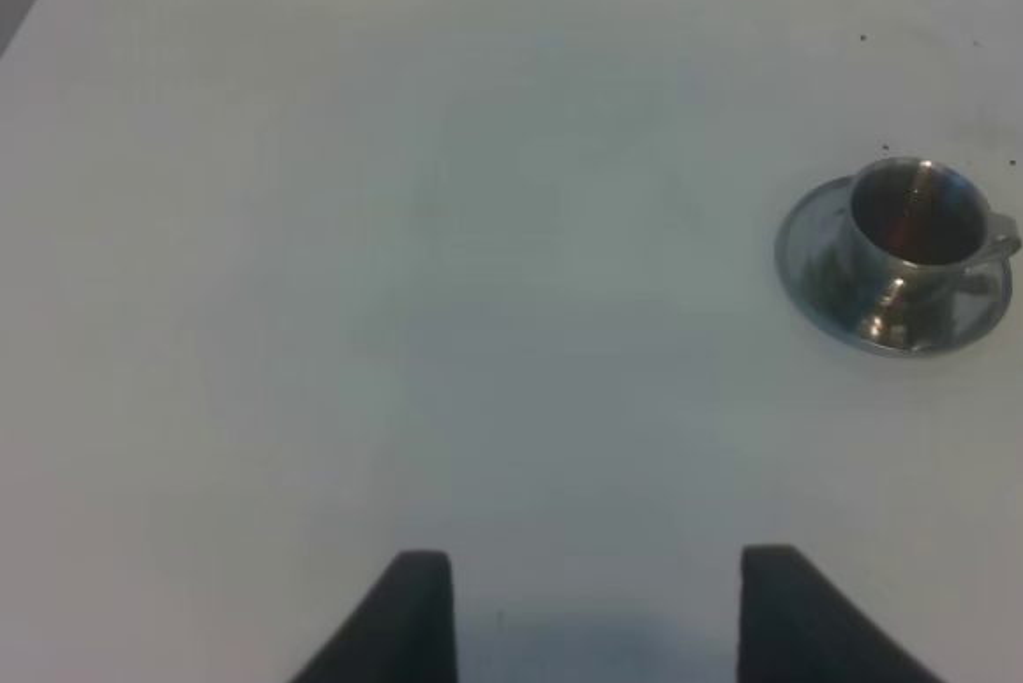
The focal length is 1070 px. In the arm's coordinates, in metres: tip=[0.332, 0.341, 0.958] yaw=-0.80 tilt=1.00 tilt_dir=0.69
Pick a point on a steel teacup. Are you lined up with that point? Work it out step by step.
Steel teacup: at (912, 219)
Spot straight below the gripper: below the image
Offset right in the image ≈ 0.150 m
Offset up in the image ≈ 0.209 m
Image right, in the arm's axes = (cos(yaw), sin(yaw)) = (cos(-0.80), sin(-0.80)) = (0.697, -0.717)
Image up, in the arm's axes = (-sin(yaw), cos(yaw)) = (0.717, 0.697)
Move = offset right × image right + offset up × image up = 0.150 × (0.697, -0.717) + 0.209 × (0.717, 0.697) = (0.254, 0.038) m
New position = tip + move = (0.332, 0.341) + (0.254, 0.038) = (0.586, 0.379) m
Distance to move = √(0.254² + 0.038²) = 0.257 m
Lined up (within 0.02 m)? 0.257 ≥ 0.02, so no
